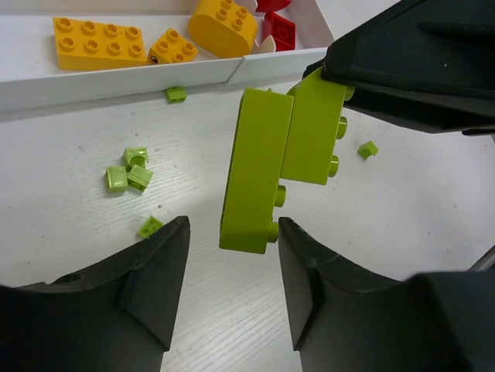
(1) From this vantage point, how far off is the tiny green brick at x=175, y=94? Answer in inches.
Solution: 10.6
(2) how wide the tiny lime-green plastic brick at x=116, y=173 is? Answer in inches.
Solution: 0.5
